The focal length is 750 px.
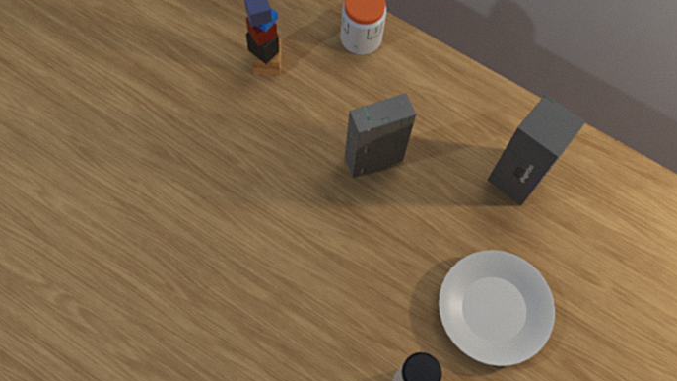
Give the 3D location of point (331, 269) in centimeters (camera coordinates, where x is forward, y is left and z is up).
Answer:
(116.8, 1.1, -12.2)

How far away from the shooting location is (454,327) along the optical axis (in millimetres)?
1127

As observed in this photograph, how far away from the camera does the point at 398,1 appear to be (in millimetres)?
1894

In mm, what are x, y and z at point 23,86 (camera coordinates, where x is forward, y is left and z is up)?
(1264, 528, 174)

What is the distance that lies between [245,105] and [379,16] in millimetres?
267

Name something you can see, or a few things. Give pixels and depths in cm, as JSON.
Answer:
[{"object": "block", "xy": [258, 9], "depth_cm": 112.4}, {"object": "box", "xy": [378, 134], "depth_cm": 110.0}, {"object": "jar", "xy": [363, 20], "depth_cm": 121.3}, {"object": "plate", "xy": [497, 308], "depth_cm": 115.1}]

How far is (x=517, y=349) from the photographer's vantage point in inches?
44.08

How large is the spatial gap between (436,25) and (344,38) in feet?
2.17

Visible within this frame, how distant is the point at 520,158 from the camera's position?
1.11m

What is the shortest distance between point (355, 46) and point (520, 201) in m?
0.38

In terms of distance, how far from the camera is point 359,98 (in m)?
1.28

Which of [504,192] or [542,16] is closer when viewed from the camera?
[504,192]

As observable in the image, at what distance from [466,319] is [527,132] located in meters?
0.30

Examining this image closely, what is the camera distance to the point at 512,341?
1.13 metres

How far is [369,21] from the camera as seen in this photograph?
1215mm

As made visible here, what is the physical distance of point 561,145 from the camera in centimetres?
104.2
